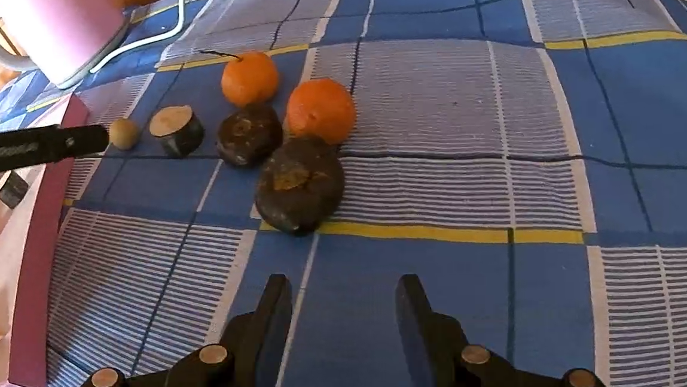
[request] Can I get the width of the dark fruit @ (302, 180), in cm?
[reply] 4.7
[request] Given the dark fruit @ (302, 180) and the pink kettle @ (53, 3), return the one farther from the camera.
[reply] pink kettle
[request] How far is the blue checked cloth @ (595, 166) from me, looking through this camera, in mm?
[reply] 159
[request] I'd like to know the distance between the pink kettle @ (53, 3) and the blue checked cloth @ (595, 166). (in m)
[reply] 0.553
